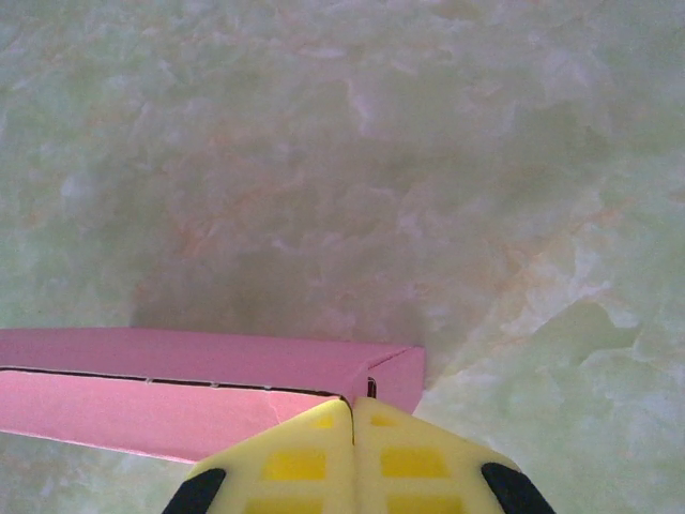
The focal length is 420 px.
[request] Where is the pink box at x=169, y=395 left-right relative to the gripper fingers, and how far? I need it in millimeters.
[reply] left by 51 millimetres
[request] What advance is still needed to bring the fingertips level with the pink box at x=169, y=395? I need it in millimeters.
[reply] about 21 millimetres
